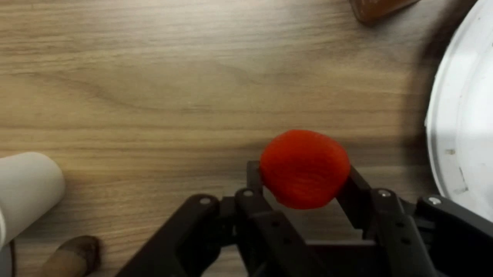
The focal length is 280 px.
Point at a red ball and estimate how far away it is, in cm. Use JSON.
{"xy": [305, 166], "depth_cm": 13.9}
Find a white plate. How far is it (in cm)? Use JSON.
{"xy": [459, 116], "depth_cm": 16.5}
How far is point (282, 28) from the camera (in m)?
0.17
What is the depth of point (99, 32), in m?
0.19
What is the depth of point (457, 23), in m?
0.17
